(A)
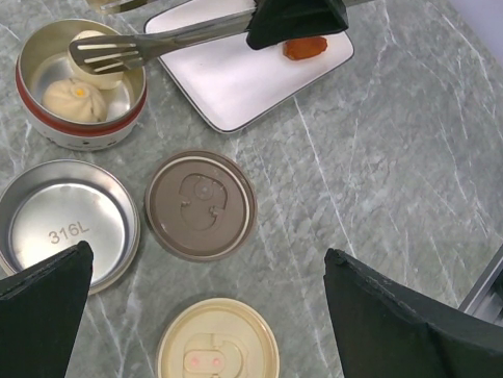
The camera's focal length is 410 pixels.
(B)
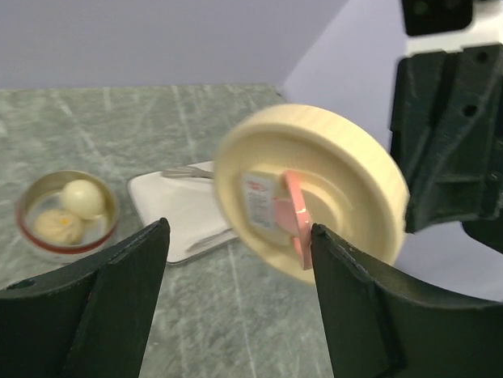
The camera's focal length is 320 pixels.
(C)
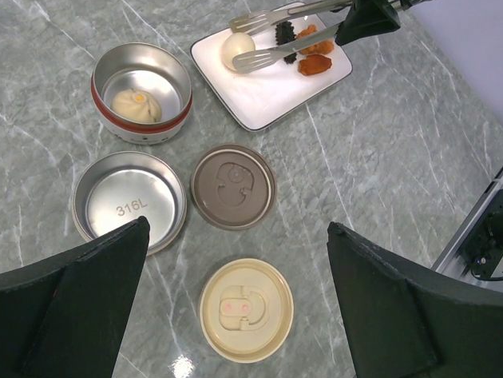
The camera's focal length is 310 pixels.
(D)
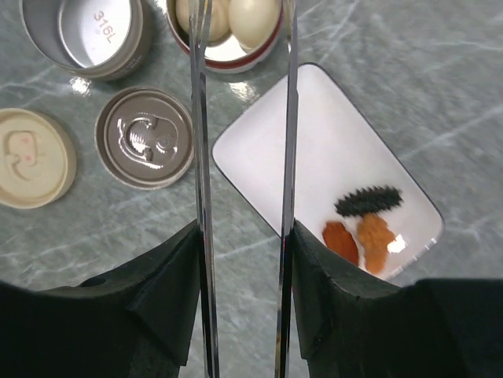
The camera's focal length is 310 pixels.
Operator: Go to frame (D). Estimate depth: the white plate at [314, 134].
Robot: roughly 34.9 centimetres
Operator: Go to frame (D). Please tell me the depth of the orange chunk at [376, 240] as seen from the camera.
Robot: roughly 33.3 centimetres
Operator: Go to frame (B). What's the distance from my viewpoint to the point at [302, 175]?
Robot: roughly 16.2 centimetres
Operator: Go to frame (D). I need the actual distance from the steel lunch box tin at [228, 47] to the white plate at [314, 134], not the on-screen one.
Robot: roughly 13.4 centimetres
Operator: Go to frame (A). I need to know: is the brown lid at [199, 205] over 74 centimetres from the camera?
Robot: no
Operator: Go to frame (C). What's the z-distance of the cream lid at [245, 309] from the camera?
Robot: roughly 38.0 centimetres
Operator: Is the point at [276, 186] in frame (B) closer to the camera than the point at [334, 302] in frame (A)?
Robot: no
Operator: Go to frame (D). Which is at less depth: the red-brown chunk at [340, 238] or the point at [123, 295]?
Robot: the point at [123, 295]
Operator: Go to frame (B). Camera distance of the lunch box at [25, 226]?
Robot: roughly 36.4 centimetres
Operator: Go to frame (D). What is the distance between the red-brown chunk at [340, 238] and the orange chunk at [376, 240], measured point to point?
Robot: roughly 4.1 centimetres
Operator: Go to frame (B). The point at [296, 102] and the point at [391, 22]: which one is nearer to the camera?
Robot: the point at [391, 22]
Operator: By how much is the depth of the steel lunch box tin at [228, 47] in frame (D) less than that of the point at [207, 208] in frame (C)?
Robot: 6.0 centimetres
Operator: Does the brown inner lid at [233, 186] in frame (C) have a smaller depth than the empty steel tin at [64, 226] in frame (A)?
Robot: no
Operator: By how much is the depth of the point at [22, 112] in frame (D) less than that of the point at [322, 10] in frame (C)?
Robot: 7.6 centimetres
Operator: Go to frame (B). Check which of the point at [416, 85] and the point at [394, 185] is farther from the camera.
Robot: the point at [416, 85]
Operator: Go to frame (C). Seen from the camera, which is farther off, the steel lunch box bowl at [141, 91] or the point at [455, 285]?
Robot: the steel lunch box bowl at [141, 91]
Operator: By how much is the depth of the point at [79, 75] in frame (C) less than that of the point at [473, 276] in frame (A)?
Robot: 15.0 centimetres
